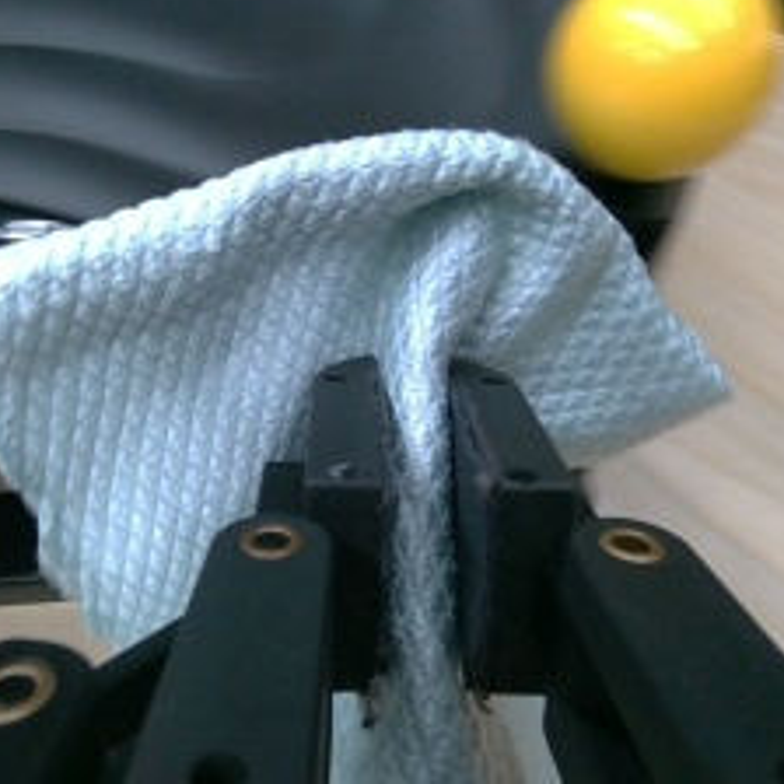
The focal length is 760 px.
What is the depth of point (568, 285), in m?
0.097
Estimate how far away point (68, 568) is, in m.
0.098
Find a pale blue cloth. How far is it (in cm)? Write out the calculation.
Pixel: (292, 365)
Opposite edges: (114, 645), (452, 131)
Apparent span = sqrt((452 - 114)^2 + (645 - 131)^2) = 615 px
True span: about 8.0 cm
Depth = focal length * true span / apparent span = 760 * 8.0 / 615 = 9.9 cm
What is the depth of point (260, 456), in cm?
10.0
